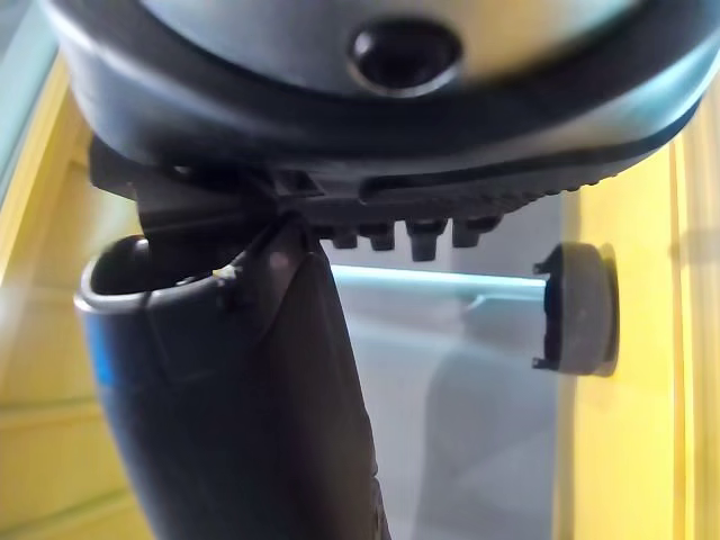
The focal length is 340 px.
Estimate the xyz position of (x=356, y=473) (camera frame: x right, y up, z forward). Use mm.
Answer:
(-3, -45, 79)

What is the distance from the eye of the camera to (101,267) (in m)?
0.059

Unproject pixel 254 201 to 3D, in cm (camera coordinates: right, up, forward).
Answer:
(-2.1, 1.4, 6.4)

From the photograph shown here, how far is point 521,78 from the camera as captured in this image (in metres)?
0.049

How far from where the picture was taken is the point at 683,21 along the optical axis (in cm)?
4.5

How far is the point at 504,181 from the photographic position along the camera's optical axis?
6.9cm

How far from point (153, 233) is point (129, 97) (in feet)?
0.073

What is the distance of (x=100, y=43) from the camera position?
46mm

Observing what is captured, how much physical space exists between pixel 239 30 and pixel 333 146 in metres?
0.019

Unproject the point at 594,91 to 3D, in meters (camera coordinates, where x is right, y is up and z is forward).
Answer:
(0.033, 0.027, 0.049)

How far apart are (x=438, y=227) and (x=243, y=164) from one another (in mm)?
63

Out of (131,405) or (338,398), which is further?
(338,398)

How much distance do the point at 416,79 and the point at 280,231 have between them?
1.34 inches

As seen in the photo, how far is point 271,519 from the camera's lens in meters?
0.059

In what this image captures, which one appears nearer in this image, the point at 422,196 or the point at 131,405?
the point at 131,405

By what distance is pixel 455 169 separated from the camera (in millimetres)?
61

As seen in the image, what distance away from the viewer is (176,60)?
0.047 m

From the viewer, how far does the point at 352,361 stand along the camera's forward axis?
0.084 metres

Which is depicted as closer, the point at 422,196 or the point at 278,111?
the point at 278,111

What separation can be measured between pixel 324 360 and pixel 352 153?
4.0 cm
